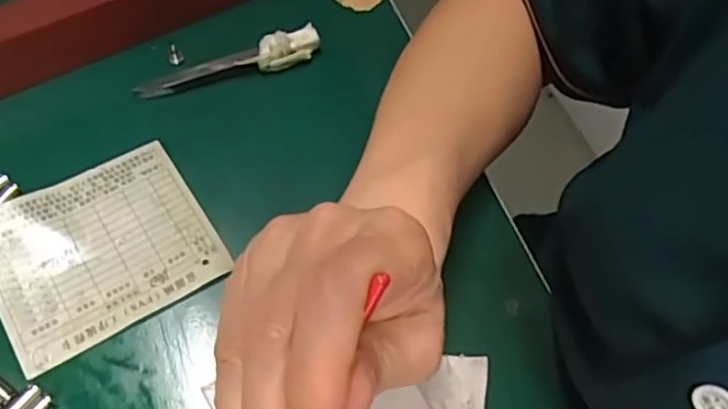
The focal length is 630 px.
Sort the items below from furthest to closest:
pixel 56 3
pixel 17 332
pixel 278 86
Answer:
pixel 278 86 → pixel 56 3 → pixel 17 332

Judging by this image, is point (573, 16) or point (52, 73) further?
point (52, 73)

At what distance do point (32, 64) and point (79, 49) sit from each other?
0.027m

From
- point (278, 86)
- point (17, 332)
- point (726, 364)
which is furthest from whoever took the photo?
point (278, 86)

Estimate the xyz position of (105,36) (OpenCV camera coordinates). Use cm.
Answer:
(-14.8, -9.6, 34.8)

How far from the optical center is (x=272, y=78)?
36.8 centimetres

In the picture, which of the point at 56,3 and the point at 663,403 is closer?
the point at 663,403

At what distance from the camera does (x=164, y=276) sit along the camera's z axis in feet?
0.967

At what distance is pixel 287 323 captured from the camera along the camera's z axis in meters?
0.156

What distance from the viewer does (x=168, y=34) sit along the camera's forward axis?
37.4cm

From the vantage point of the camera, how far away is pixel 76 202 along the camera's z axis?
0.307 meters

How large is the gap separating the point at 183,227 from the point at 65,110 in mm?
115

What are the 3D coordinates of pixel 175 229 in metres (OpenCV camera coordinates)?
(-0.095, 0.013, 0.308)

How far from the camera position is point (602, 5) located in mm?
279

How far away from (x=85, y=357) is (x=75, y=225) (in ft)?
0.228

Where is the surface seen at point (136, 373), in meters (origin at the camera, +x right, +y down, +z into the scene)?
(-0.104, 0.077, 0.271)

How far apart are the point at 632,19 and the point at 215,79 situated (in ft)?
0.673

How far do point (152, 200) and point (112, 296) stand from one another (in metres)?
0.055

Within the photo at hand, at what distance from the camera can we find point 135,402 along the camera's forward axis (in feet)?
0.869

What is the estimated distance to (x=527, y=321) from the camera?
305mm

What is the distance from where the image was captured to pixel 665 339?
0.189m

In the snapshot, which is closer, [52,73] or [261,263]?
[261,263]

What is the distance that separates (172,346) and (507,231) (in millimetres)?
170
